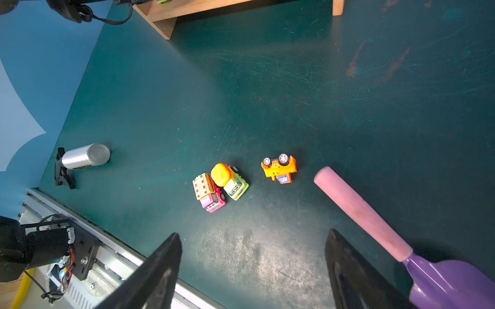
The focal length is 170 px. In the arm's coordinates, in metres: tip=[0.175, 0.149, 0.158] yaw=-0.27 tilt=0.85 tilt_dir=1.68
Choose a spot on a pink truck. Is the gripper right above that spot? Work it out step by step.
Pink truck: pixel (210, 194)
Where the gripper would land: (292, 216)
Gap right in the picture ≈ -0.109 m
Gap up in the picture ≈ 0.028 m
Picture right, in the arm's axes = (cos(yaw), sin(yaw)) = (cos(-0.27), sin(-0.27)) = (0.964, -0.267)
Picture up, in the arm's axes = (-sin(yaw), cos(yaw)) = (0.267, 0.964)
Move = gap right * picture right + gap up * picture up = -0.109 * (0.964, -0.267) + 0.028 * (0.267, 0.964) = (-0.098, 0.056) m
New position = tip + move = (0.175, 0.149) + (-0.098, 0.056) = (0.077, 0.205) m
Distance to move = sqrt((-0.098)^2 + 0.056^2) = 0.113 m
Lined up (within 0.02 m)? 0.113 >= 0.02, so no
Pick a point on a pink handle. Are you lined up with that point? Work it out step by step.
Pink handle: pixel (361, 211)
Where the gripper would land: (292, 216)
Gap right in the picture ≈ 0.077 m
Gap up in the picture ≈ 0.008 m
Picture right, in the arm's axes = (cos(yaw), sin(yaw)) = (cos(-0.27), sin(-0.27)) = (0.964, -0.267)
Picture up, in the arm's axes = (-sin(yaw), cos(yaw)) = (0.267, 0.964)
Move = gap right * picture right + gap up * picture up = 0.077 * (0.964, -0.267) + 0.008 * (0.267, 0.964) = (0.076, -0.013) m
New position = tip + move = (0.175, 0.149) + (0.076, -0.013) = (0.251, 0.136) m
Distance to move = sqrt(0.076^2 + (-0.013)^2) = 0.077 m
Lined up (within 0.02 m)? 0.077 >= 0.02, so no
